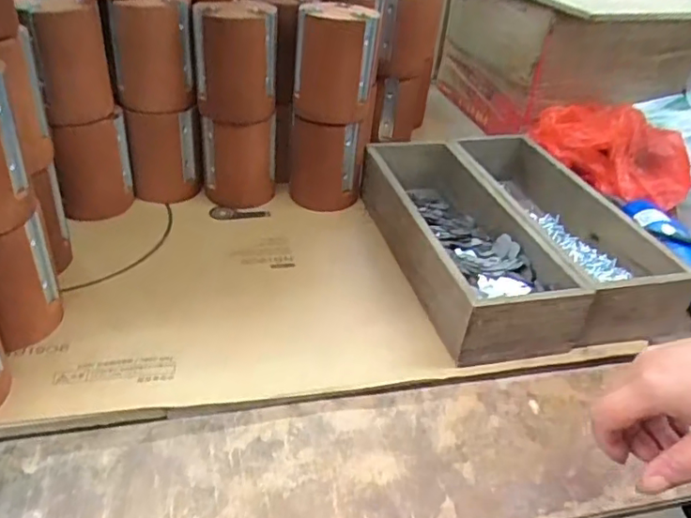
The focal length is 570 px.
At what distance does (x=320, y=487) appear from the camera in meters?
0.367

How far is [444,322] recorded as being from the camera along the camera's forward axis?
0.470m

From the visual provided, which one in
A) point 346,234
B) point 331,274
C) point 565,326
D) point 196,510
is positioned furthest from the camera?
point 346,234

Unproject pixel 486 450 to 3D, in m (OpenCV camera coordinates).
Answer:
(0.098, 0.134, 0.406)

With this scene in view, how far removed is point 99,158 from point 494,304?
0.398 m

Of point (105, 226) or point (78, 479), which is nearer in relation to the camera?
point (78, 479)

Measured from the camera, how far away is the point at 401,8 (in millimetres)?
764

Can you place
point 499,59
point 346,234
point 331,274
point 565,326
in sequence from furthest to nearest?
point 499,59 → point 346,234 → point 331,274 → point 565,326

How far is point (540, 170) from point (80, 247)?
488 mm

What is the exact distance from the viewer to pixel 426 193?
0.676 metres

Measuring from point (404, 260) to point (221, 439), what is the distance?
24.8cm

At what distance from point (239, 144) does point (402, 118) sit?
1.170 ft

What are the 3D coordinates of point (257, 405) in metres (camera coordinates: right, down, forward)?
(-0.065, 0.108, 0.415)

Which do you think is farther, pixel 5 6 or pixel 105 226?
pixel 105 226

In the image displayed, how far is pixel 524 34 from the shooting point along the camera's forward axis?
0.789m

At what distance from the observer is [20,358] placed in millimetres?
408

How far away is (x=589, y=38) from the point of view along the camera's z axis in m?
0.782

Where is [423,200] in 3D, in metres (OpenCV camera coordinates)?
(0.090, -0.068, 0.670)

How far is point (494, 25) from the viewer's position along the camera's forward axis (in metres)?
0.774

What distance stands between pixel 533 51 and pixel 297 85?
41.3 centimetres

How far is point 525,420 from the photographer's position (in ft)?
1.434

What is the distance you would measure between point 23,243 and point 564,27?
0.683 m

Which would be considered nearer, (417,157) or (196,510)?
(196,510)
